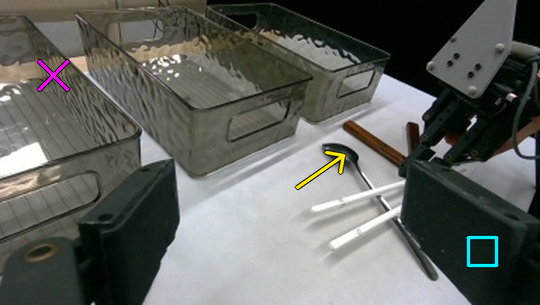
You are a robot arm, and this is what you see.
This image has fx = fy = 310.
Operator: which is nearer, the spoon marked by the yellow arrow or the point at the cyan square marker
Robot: the point at the cyan square marker
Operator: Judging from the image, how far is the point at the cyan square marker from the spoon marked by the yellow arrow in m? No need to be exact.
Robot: 0.28 m
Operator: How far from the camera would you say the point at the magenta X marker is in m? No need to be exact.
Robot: 0.33 m
